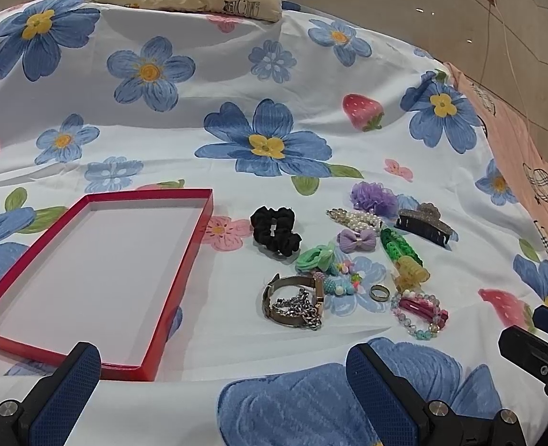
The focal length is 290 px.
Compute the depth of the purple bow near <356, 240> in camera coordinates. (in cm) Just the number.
36
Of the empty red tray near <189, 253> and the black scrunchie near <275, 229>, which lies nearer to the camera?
empty red tray
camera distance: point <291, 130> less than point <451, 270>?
nope
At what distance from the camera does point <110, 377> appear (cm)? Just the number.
16
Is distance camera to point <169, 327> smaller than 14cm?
nope
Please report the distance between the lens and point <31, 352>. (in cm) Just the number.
16
